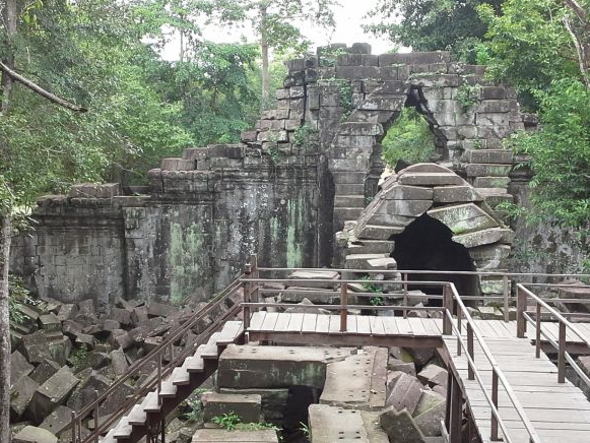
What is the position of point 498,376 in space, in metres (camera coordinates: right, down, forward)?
(1.67, 1.27, 5.48)

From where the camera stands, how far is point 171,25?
23.5 m

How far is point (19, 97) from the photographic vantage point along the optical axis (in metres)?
11.0

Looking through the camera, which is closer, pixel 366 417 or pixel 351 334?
pixel 366 417

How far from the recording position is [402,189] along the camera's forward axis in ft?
36.5

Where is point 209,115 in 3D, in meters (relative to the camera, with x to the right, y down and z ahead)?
(-3.07, -3.82, 23.68)

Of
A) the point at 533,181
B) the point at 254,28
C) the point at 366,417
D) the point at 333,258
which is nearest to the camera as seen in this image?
the point at 366,417

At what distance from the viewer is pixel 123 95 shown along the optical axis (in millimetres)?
16618

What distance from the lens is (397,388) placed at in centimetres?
744

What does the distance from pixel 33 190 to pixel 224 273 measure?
6.90 metres

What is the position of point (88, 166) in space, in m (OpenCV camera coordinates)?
(-3.61, -0.97, 11.53)

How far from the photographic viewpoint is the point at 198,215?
16.8m

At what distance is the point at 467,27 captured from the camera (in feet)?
74.2

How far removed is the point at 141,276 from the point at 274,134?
16.3 ft

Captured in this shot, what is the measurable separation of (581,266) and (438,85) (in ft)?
17.5

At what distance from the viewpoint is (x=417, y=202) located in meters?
11.1

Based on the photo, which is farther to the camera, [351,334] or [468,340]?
[351,334]

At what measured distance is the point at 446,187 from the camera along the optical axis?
11.2 m

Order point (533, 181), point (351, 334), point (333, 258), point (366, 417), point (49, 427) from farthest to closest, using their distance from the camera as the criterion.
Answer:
point (333, 258) > point (533, 181) > point (49, 427) > point (351, 334) > point (366, 417)

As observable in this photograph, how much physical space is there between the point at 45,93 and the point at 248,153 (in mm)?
12852

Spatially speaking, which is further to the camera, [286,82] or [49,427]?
[286,82]

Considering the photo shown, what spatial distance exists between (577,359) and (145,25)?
58.6ft

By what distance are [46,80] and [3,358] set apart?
4.80 meters
